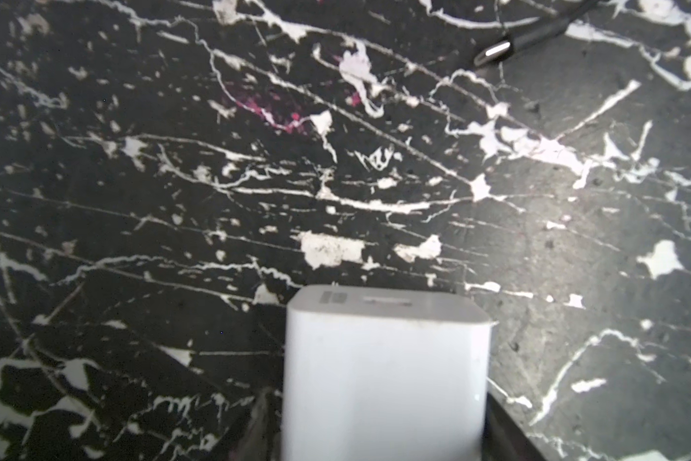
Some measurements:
How far must the fingertips go to be at the white adapter cube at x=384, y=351 in inches?
Answer:
Close to 1.2in.
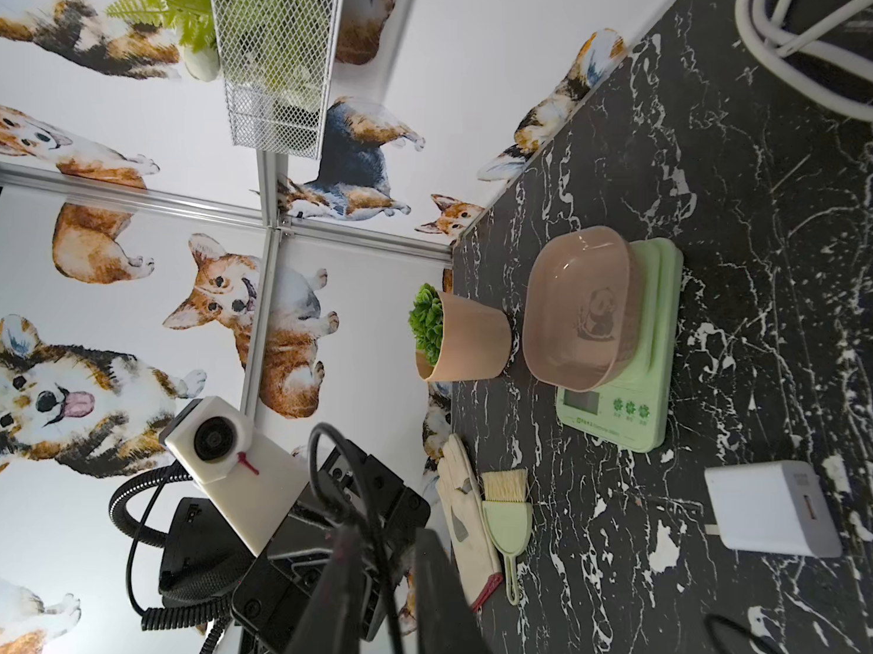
How far must the fingertips go to be at the scale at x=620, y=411 in inches?
Answer:
Close to 14.1in.
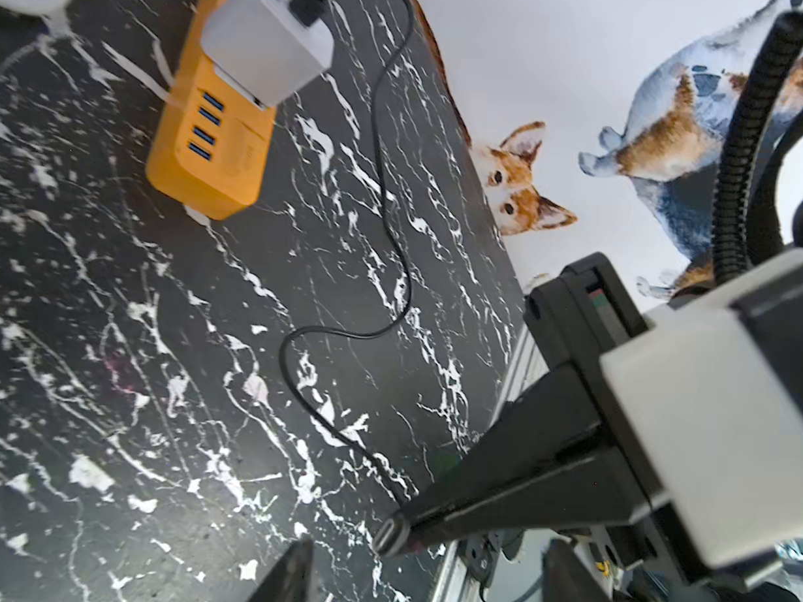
How far must the fingertips go to be at the orange power strip in inches?
Answer:
Close to 9.4in.
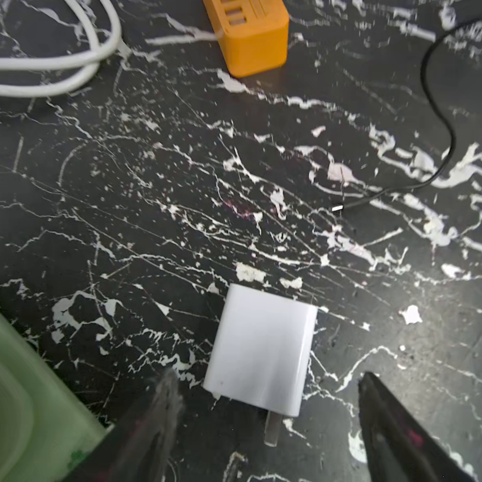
How far must the fingertips go to be at the white adapter cube in inches?
Answer:
Close to 1.6in.
